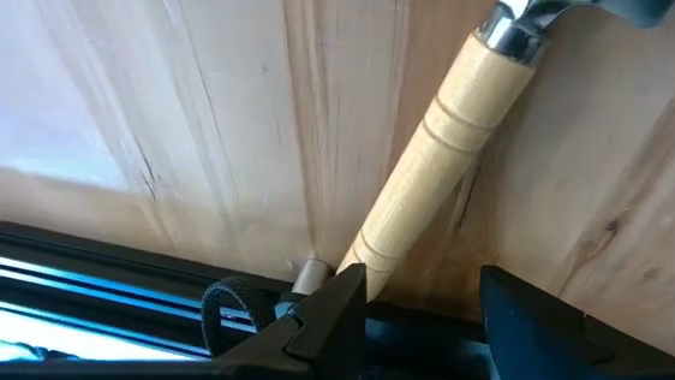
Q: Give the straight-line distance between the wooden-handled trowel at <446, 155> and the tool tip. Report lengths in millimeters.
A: 37
